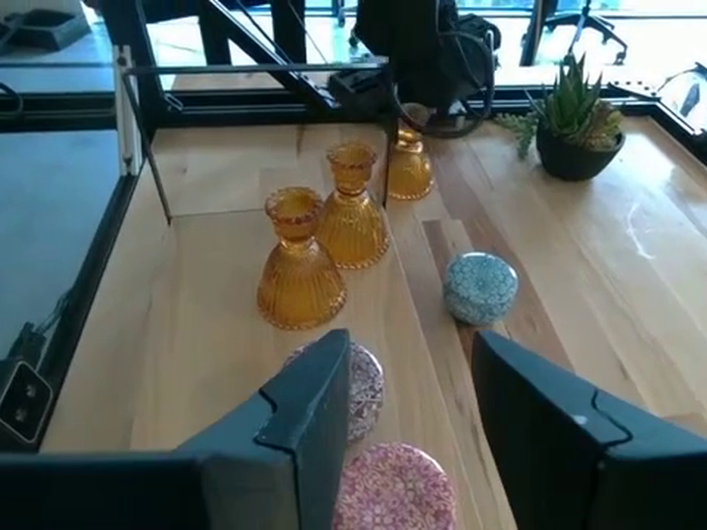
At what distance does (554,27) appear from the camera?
3.384 meters

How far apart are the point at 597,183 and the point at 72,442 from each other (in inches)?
23.64

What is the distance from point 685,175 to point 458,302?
42.3cm

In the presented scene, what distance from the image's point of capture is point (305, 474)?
0.206 ft

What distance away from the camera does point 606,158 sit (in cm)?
55.0

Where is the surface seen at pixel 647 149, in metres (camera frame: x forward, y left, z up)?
(0.643, -0.411, 0.162)

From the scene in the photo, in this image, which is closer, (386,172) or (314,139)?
(386,172)

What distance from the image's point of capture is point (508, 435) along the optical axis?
0.274 ft

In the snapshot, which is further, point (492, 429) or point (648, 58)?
point (648, 58)

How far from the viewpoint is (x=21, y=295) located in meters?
1.600

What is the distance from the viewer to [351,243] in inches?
15.79

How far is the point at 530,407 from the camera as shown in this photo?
2.93 inches

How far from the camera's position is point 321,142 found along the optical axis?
0.637m

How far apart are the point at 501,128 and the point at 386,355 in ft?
1.512

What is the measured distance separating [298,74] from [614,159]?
0.438 meters

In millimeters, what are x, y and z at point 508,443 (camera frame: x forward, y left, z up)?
(84, -28, -32)

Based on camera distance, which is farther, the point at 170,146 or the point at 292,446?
the point at 170,146
